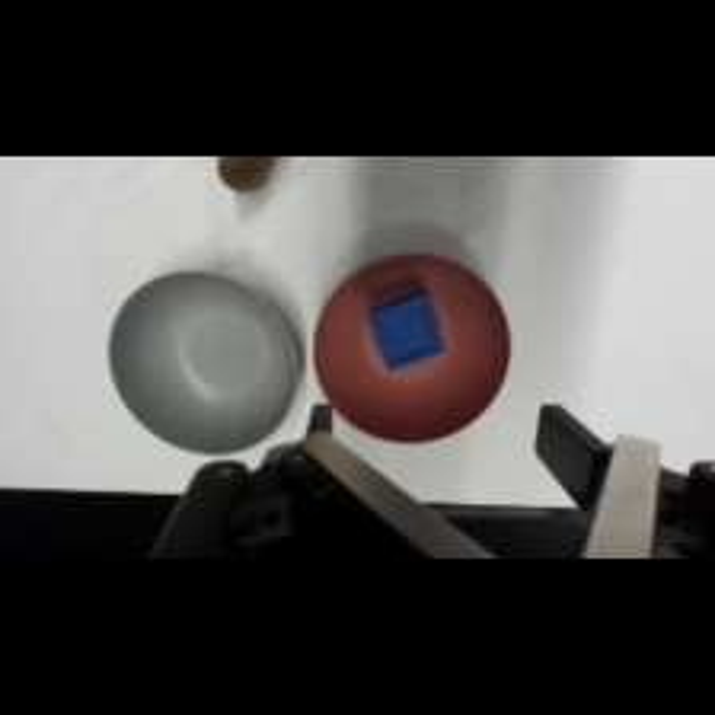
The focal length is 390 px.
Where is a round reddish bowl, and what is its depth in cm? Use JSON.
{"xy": [435, 397], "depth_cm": 40.0}
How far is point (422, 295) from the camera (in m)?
0.347
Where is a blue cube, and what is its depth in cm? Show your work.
Position in the image: (406, 330)
Edges: (377, 343), (434, 322)
Size in pixels = sqrt((434 - 377)^2 + (343 - 322)^2) = 61 px
Actual size ≈ 5.5 cm
Depth = focal length * actual size / size in pixels = 390 * 5.5 / 61 = 35.2 cm
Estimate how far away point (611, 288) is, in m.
0.377
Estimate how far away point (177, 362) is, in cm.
40.6
